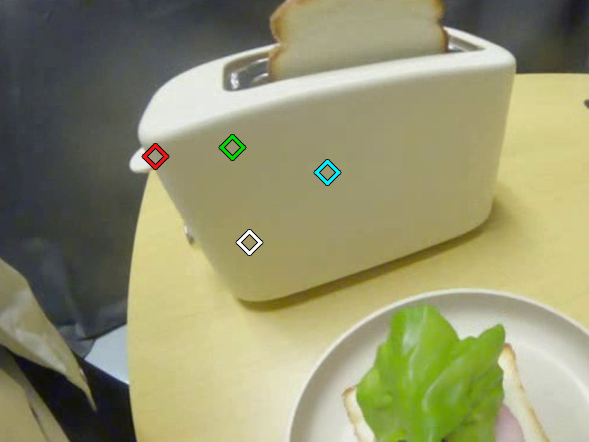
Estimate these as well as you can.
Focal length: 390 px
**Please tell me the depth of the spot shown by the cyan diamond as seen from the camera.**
20.9 cm

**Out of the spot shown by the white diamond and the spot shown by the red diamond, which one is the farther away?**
The spot shown by the white diamond

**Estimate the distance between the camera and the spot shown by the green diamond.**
18.5 cm

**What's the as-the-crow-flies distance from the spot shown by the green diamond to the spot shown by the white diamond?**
7.5 cm

